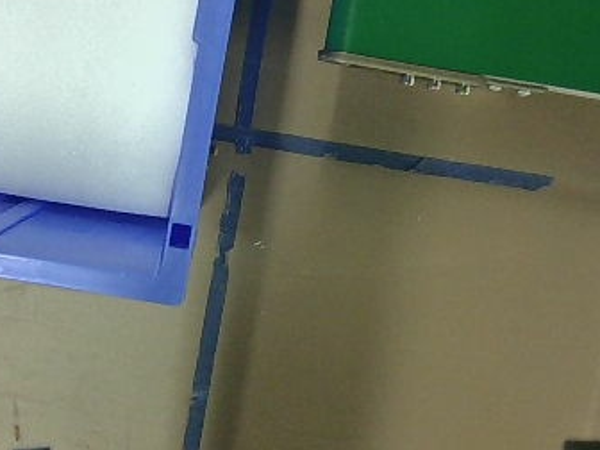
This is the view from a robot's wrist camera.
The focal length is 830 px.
Who's farther from the camera here, the point at (x=438, y=20) or the point at (x=493, y=447)? Reply in plain English.
From the camera's viewpoint, the farther of the point at (x=438, y=20) and the point at (x=493, y=447) is the point at (x=493, y=447).

Is the point at (x=13, y=270) at a shallower depth than the point at (x=343, y=156)? Yes or no?
yes

Straight-line distance, the point at (x=13, y=270) to the point at (x=195, y=166)? Reply in plain English.
The point at (x=195, y=166) lies at a distance from the point at (x=13, y=270) of about 8.6 cm.

Which one is farther, camera-wise: the point at (x=74, y=440) or the point at (x=195, y=166)? Reply in plain English.
Between the point at (x=195, y=166) and the point at (x=74, y=440), the one that lies farther from the camera is the point at (x=74, y=440).

Please give distance of the point at (x=63, y=241) from the point at (x=493, y=447). Reply in plain English.
Taking depth into account, the point at (x=63, y=241) and the point at (x=493, y=447) are 29.3 cm apart.

